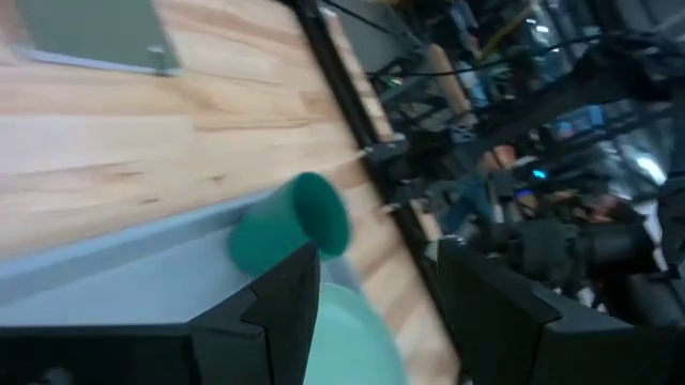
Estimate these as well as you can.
[INFO] the teal cup side relative to gripper (left/right): left
[INFO] TCP approach distance the teal cup (meters): 0.172
